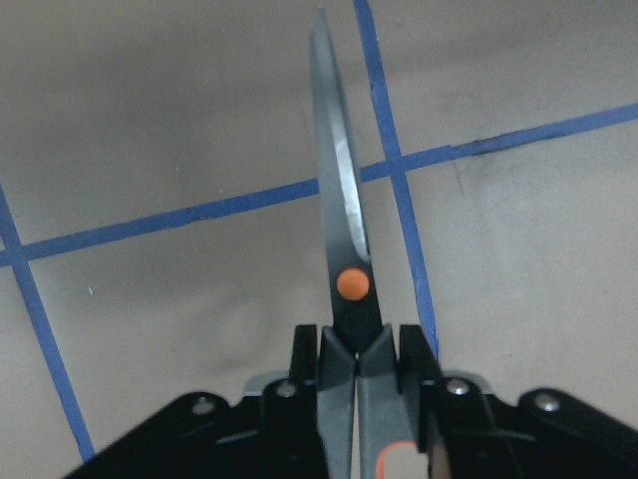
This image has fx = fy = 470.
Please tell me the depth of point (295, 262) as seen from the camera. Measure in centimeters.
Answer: 29.6cm
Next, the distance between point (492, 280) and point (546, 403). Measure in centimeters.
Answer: 21.9cm
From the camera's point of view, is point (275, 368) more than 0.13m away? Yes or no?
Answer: yes
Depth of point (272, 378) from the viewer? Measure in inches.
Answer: 4.8in
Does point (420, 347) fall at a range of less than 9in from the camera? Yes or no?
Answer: yes
